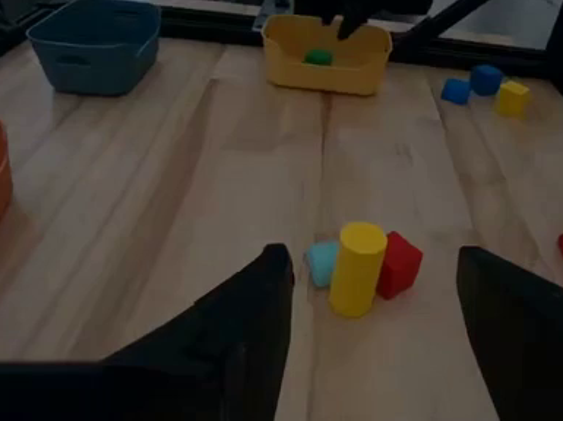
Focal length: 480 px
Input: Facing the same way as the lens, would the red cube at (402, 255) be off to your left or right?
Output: right
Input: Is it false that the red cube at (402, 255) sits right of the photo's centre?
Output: no
